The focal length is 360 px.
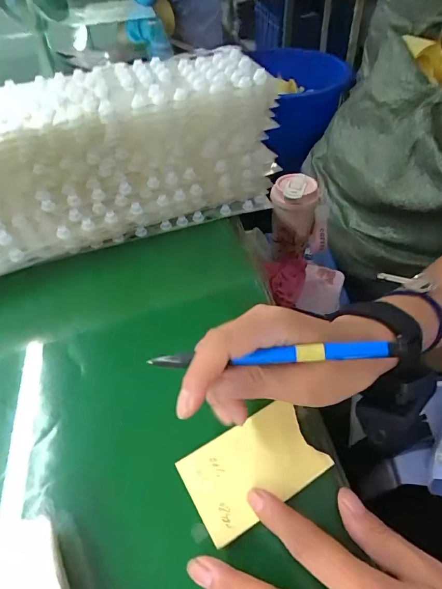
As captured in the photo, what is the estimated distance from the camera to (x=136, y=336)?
24.36 inches

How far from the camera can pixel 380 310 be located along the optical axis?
0.867 feet

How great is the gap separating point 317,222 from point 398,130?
0.33 metres

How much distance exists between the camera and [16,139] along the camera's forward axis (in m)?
0.30

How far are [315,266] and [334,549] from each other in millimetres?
623

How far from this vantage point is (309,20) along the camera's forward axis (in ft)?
4.80

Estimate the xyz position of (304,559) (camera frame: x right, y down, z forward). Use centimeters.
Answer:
(4.3, 13.6, 18.5)

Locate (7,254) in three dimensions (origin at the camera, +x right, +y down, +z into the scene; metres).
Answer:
(-0.198, -0.037, 0.335)

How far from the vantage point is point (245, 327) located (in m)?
0.20

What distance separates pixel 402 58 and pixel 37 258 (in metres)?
0.84

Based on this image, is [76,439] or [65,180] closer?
[76,439]

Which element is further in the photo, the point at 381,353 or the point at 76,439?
the point at 76,439

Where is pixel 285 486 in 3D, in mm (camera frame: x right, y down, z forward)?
(41, 122, 230)

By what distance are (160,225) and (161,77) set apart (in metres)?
0.15

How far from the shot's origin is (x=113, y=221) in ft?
1.20

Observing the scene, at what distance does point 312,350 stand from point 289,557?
0.11m

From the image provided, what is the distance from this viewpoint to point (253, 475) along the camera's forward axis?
0.769 ft

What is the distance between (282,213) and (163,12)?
791 millimetres

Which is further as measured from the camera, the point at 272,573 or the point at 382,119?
the point at 382,119

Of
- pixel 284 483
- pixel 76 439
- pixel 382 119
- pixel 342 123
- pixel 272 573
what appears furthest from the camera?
pixel 342 123

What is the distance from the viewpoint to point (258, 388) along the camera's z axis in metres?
0.20

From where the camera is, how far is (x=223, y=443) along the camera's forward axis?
0.25 meters

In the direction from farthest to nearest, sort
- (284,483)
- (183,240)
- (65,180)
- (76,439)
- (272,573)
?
(183,240) → (65,180) → (76,439) → (284,483) → (272,573)
